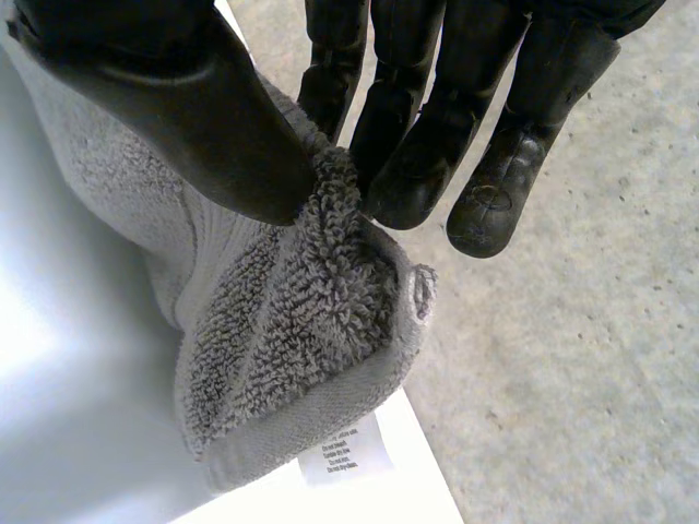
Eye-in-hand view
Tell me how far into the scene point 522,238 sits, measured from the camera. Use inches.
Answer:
From the look of it, point 522,238 is 23.8 inches from the camera.
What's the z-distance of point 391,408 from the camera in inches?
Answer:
Looking through the camera, point 391,408 is about 24.3 inches away.
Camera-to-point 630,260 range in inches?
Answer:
From where the picture was taken, point 630,260 is about 21.5 inches away.
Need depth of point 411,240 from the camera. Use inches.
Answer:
Point 411,240 sits 26.6 inches from the camera.
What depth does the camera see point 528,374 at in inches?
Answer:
The camera is separated from point 528,374 by 23.3 inches.
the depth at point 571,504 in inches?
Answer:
From where the picture was taken, point 571,504 is about 22.0 inches away.
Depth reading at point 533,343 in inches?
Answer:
The depth of point 533,343 is 23.2 inches.
